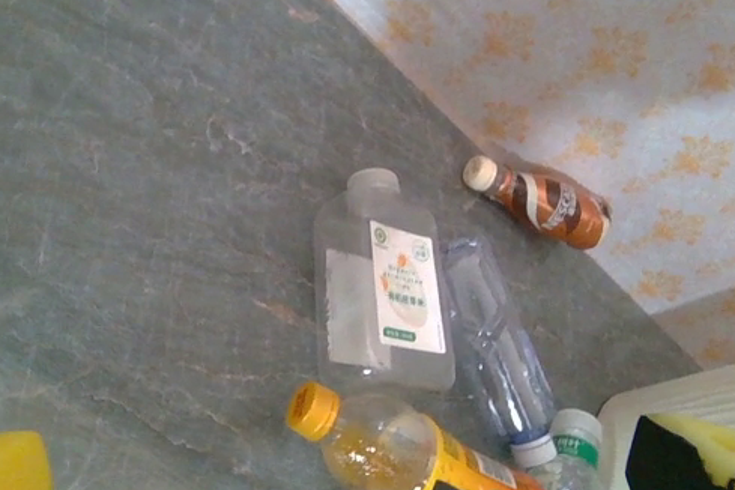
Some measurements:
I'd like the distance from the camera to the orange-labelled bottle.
34.5 centimeters from the camera.

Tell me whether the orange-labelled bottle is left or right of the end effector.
Hmm, right.

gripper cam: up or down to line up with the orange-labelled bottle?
Shift down.

